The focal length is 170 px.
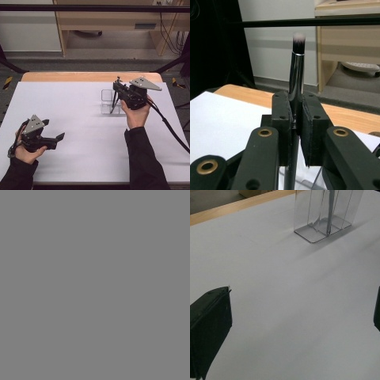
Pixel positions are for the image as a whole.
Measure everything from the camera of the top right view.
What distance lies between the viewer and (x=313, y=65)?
4.969 feet

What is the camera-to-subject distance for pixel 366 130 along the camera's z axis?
39.8 cm

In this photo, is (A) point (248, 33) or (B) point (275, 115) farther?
(A) point (248, 33)

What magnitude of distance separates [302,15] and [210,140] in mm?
1191

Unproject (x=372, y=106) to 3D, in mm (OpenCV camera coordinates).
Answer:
(693, 91, 1389)

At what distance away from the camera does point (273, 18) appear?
4.632 ft

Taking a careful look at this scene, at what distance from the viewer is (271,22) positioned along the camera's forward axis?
117.0 centimetres

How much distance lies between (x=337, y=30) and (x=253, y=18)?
713 mm

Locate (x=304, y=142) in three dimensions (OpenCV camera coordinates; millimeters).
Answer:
(10, 24, 89)

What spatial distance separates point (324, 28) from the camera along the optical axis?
1.333 m

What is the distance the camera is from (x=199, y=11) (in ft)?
4.391

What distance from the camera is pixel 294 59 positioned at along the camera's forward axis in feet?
0.294

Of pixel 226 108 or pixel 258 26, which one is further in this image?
pixel 258 26

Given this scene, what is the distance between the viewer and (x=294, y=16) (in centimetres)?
132.9

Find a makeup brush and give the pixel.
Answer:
(295, 67)

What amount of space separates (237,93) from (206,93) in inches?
4.40

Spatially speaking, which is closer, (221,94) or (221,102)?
(221,102)

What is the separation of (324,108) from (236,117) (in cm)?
24.3
